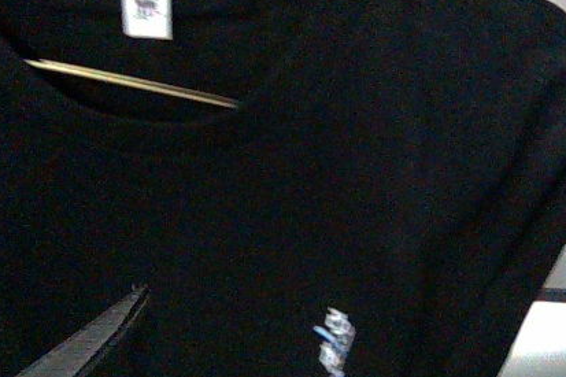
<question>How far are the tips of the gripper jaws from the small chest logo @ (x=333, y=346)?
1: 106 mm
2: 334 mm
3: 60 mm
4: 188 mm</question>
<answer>4</answer>
